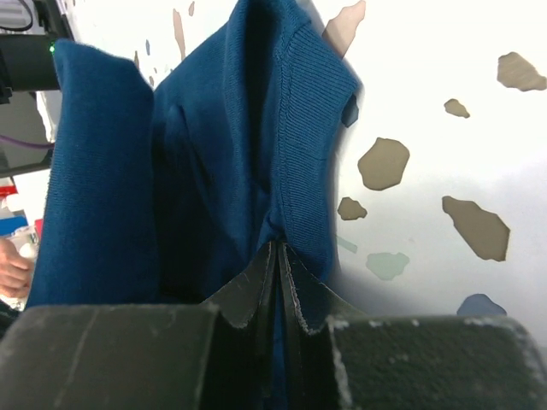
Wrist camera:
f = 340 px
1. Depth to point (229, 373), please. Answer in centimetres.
4.2
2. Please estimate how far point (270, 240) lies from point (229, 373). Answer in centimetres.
10.2
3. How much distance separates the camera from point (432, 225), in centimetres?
9.2
